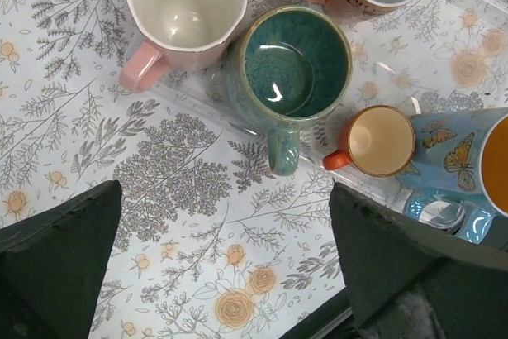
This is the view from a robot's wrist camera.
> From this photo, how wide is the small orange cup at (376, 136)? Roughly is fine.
roughly 7 centimetres
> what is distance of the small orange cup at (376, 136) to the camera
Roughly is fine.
roughly 32 centimetres
